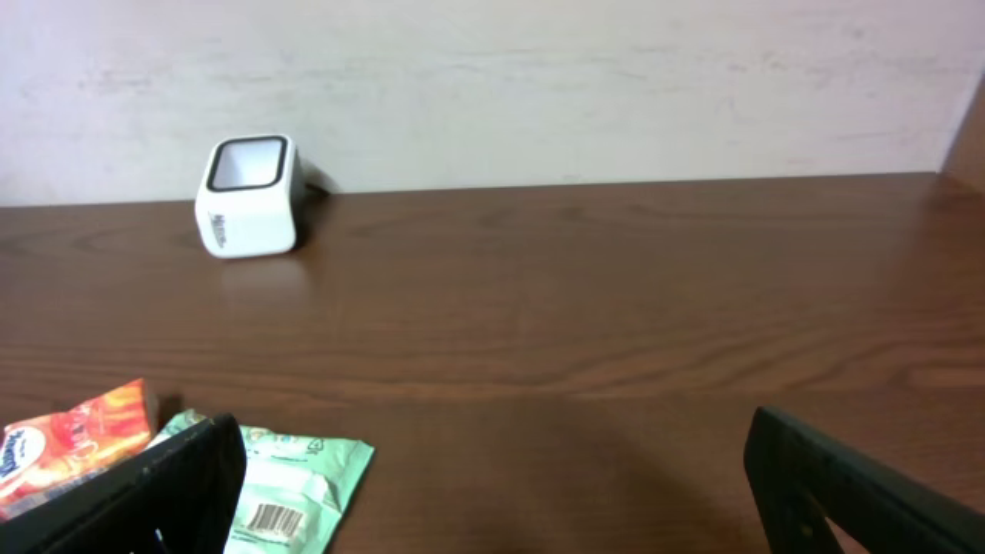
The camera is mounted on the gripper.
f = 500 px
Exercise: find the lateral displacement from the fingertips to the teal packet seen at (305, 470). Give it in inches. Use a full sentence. The lateral move that lines the hand up with the teal packet seen at (305, 470) is 3.7 in left.
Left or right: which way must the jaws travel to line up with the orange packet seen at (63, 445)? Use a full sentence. To center on the orange packet seen at (63, 445), the arm must translate left.
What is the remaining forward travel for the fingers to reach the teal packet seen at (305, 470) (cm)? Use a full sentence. Along the gripper's pointing direction, the teal packet seen at (305, 470) lies ahead of the fingertips by 11.7 cm.
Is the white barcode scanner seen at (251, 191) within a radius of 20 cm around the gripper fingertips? nope
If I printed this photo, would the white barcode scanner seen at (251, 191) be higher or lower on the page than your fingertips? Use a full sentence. In the photo, the white barcode scanner seen at (251, 191) appears higher than the fingertips.
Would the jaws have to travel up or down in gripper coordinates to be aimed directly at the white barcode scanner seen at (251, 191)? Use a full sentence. In the end effector's frame, pointing straight at the white barcode scanner seen at (251, 191) requires the gripper to move down.
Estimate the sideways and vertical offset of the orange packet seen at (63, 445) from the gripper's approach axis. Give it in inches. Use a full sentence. The in-plane displacement from the gripper axis to the orange packet seen at (63, 445) amounts to 9.1 in left and 4.9 in down.
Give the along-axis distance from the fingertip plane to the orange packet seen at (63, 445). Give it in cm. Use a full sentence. Ignoring sideways offset, the orange packet seen at (63, 445) is ahead of the fingertips along the gripper's axis by 13.2 cm.
